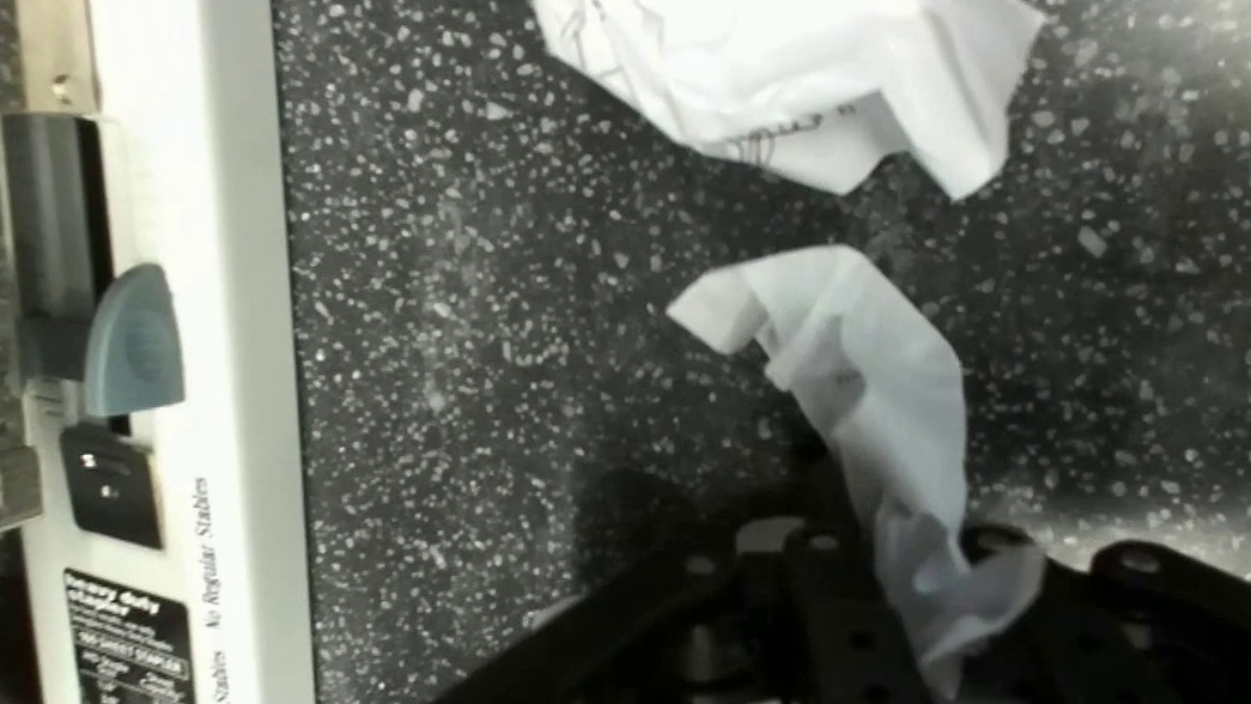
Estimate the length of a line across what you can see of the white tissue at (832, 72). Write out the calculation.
Real size ≈ 6.1 cm
Endpoints: (583, 72), (1021, 72)
Apparent size = 1021 − 583 = 438 px
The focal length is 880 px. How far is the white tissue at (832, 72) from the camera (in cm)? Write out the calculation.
Distance from the camera = focal length × real size ÷ apparent size = 880 × 6.1 ÷ 438 = 12.3 cm
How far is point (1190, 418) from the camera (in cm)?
15.1
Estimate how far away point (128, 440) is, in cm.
20.9
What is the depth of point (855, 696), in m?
0.085
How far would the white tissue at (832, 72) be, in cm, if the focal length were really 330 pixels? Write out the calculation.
Distance from the camera = focal length × real size ÷ apparent size = 330 × 6.1 ÷ 438 = 4.6 cm
